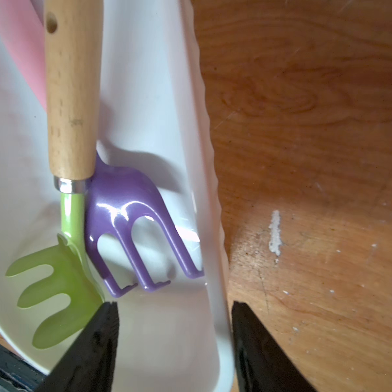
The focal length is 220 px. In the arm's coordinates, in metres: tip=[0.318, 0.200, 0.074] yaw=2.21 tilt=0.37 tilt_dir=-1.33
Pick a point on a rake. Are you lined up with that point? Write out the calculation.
Rake: at (70, 101)
Where the gripper would land: (212, 243)
Offset right in the picture ~ -0.058 m
Offset up in the picture ~ 0.083 m
Picture right, in the arm's axes = (cos(yaw), sin(yaw)) = (cos(2.21), sin(2.21)) = (-0.597, 0.803)
Picture up, in the arm's axes = (-sin(yaw), cos(yaw)) = (-0.803, -0.597)
Move = offset right * picture right + offset up * picture up = -0.058 * (-0.597, 0.803) + 0.083 * (-0.803, -0.597) = (-0.032, -0.096) m
Goal = tip + move = (0.318, 0.200) + (-0.032, -0.096) = (0.286, 0.104) m
Length of the move = sqrt((-0.032)**2 + (-0.096)**2) = 0.101 m
Lined up (within 0.02 m)? 0.101 >= 0.02, so no
